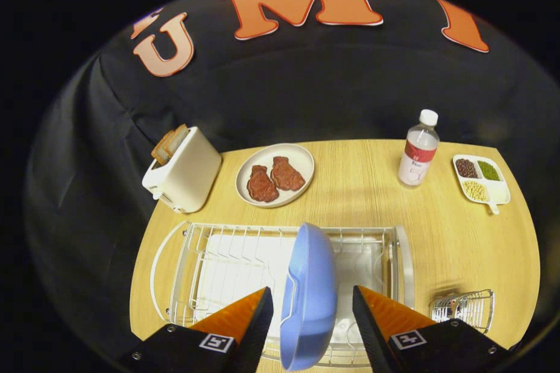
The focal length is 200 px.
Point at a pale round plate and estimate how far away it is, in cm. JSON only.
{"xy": [274, 175], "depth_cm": 45.2}
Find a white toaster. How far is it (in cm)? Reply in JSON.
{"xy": [182, 171], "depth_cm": 37.4}
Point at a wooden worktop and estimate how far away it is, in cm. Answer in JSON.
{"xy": [449, 243], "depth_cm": 30.8}
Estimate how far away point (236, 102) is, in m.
0.483
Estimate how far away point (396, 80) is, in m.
0.340
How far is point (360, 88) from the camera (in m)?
0.391
